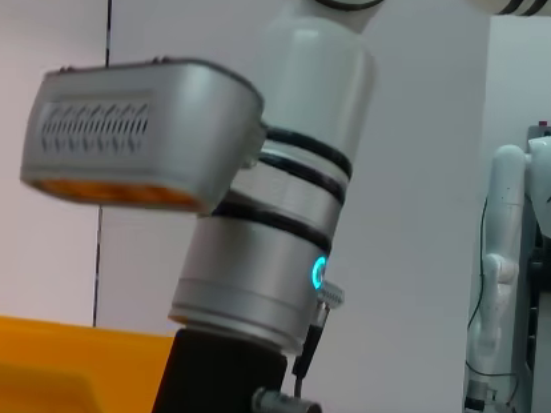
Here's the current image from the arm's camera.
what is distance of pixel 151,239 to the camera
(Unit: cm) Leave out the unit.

86.9

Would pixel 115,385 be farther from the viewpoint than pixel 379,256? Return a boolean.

False

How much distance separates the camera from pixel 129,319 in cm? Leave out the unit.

87.5

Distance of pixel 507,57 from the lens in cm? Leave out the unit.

245.8

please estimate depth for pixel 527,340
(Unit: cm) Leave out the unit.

234.5

